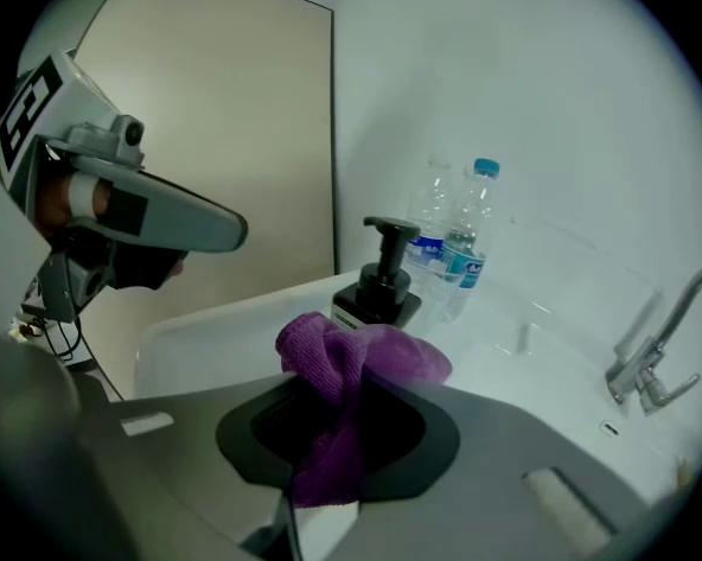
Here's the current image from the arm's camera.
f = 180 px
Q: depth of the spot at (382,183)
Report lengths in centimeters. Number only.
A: 44.7
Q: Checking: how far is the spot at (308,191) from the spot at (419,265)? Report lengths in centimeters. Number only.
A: 44.6
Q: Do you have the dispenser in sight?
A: yes
